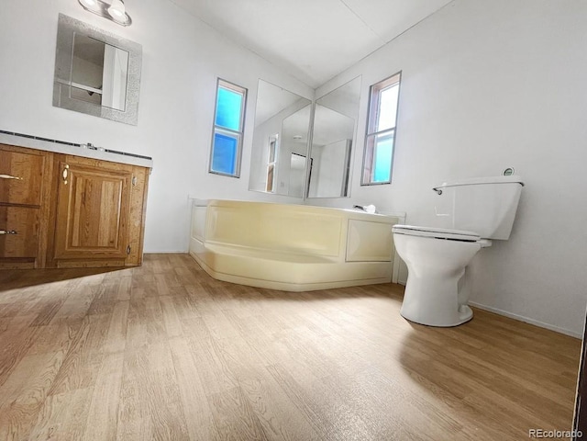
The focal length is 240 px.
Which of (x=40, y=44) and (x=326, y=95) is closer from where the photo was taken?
(x=40, y=44)

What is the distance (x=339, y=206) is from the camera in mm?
2855

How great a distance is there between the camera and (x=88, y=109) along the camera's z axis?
6.61 feet

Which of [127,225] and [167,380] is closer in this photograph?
[167,380]

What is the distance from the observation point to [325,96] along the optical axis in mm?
3164

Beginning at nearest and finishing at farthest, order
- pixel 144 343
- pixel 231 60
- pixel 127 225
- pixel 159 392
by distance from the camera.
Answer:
pixel 159 392 → pixel 144 343 → pixel 127 225 → pixel 231 60

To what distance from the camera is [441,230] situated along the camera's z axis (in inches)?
46.4

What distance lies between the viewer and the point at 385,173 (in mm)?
2367

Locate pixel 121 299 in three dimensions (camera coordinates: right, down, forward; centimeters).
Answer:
(-86, 40, 121)

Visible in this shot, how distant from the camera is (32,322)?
0.92 metres

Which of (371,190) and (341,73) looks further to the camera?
(341,73)

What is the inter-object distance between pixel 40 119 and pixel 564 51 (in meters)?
3.48

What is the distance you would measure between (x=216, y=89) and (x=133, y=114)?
2.87 feet

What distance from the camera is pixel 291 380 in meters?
0.72

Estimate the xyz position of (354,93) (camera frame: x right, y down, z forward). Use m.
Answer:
(0.69, -1.44, 2.75)

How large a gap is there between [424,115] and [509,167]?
791 mm

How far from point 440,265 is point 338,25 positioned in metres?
2.33

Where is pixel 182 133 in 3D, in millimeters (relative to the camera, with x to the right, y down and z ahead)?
(-1121, -872, 2438)

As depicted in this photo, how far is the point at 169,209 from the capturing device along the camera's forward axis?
2.41 meters

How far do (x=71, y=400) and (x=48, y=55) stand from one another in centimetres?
254

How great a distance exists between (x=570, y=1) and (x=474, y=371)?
200 cm

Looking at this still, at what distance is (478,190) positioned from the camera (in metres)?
1.45

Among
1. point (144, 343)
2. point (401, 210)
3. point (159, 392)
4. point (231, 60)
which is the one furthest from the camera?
point (231, 60)
